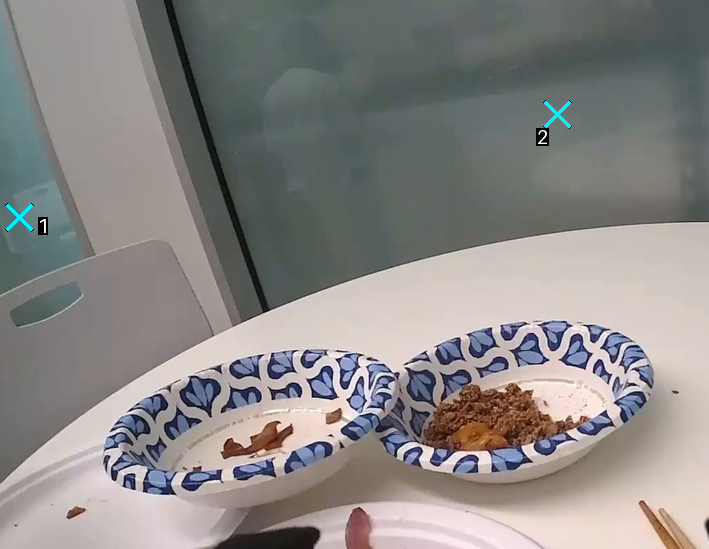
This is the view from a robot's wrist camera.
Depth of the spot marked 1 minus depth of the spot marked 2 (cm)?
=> Approximately 148.1cm.
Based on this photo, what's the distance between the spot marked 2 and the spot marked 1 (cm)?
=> Approximately 205.8cm.
